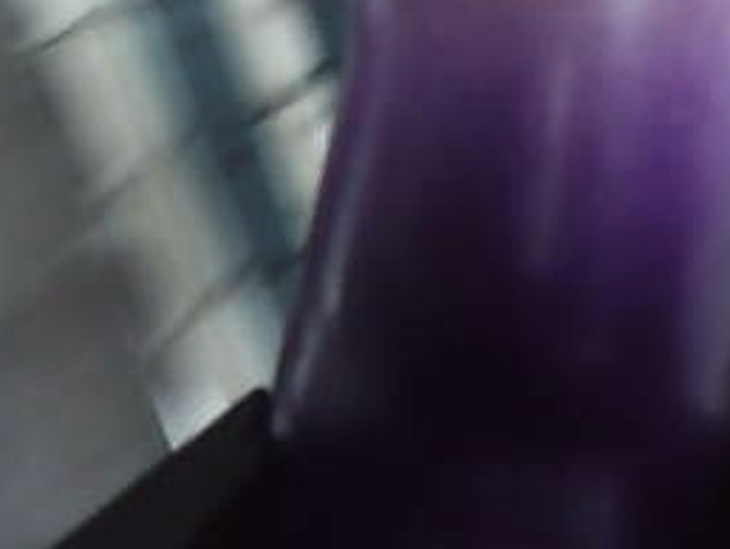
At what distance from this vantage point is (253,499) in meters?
0.11

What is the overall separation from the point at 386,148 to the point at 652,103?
0.02m

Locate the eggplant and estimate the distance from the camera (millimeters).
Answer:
[539,267], 91 millimeters

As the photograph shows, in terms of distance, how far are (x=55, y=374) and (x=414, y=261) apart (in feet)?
0.61

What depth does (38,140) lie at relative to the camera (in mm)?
260

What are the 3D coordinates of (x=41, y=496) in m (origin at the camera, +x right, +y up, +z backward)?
(-0.063, -0.043, -0.267)

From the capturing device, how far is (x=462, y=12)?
0.09 metres

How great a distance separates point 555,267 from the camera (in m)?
0.09

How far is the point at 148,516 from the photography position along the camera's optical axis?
9.9cm

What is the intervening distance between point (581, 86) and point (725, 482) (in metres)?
0.04

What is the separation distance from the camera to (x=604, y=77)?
0.09 m

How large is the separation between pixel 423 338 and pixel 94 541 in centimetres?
2.7

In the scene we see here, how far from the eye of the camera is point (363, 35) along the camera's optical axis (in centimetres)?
9.9

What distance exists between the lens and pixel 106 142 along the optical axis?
10.53 inches

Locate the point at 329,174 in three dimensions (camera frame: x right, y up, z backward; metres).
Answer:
(-0.003, 0.008, -0.102)
